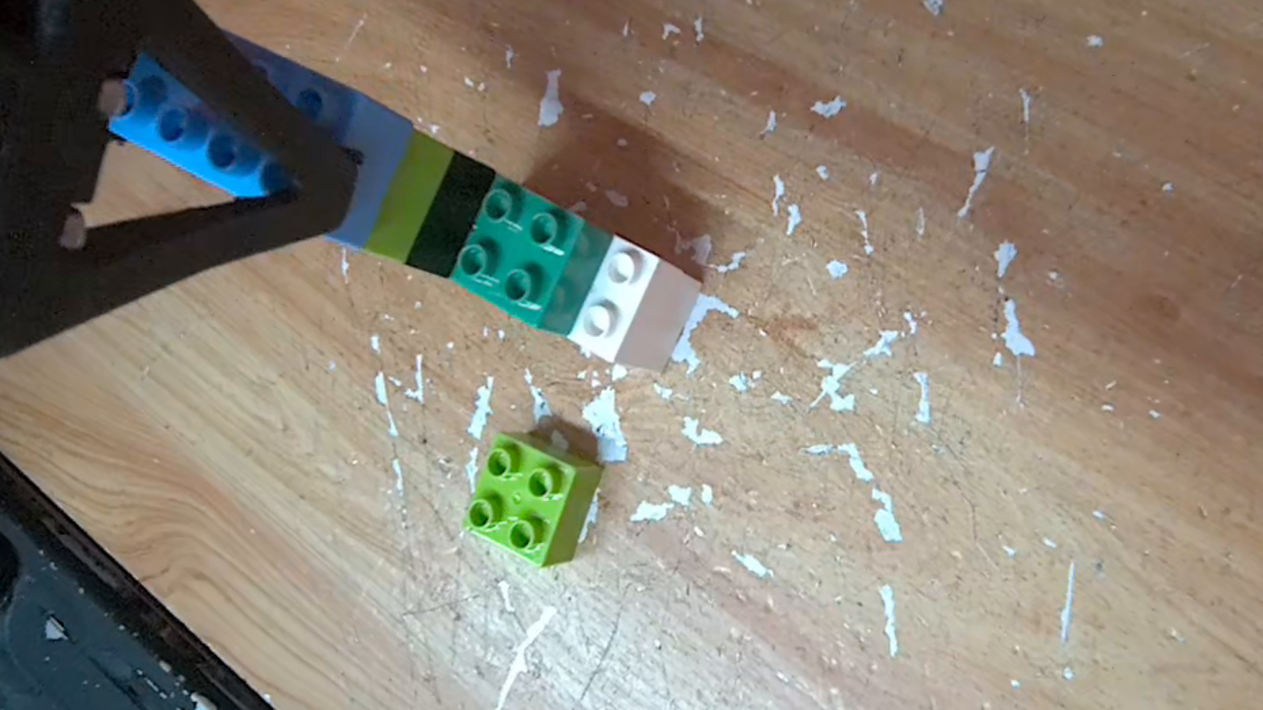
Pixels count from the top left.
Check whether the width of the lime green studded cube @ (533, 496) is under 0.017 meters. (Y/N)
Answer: N
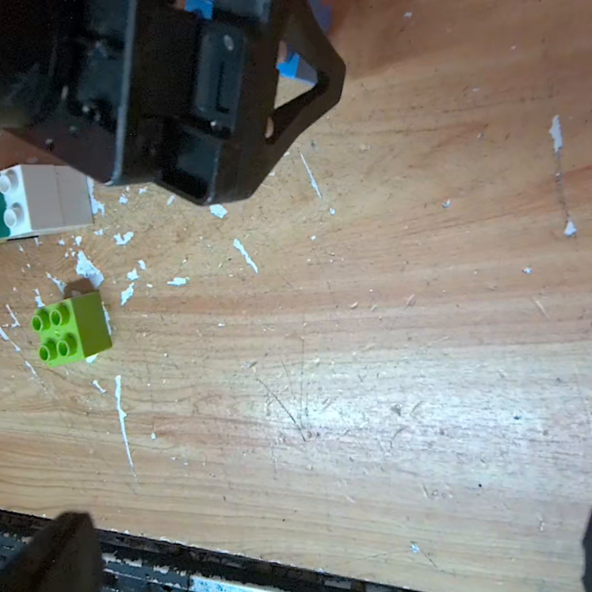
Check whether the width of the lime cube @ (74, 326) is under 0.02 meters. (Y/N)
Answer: N
